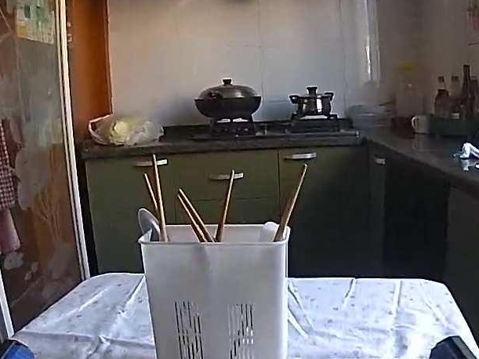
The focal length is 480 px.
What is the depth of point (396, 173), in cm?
166.4
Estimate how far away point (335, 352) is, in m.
0.53
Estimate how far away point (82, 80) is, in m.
2.21
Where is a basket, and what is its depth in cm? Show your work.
Location: (214, 299)
Endpoints: (148, 300), (286, 303)
Apparent size = sqrt((286 - 148)**2 + (303 - 300)**2) = 138 px
Physical size ~ 13.8 cm
Depth = focal length * physical size / apparent size = 480 * 13.8 / 138 = 48.0 cm
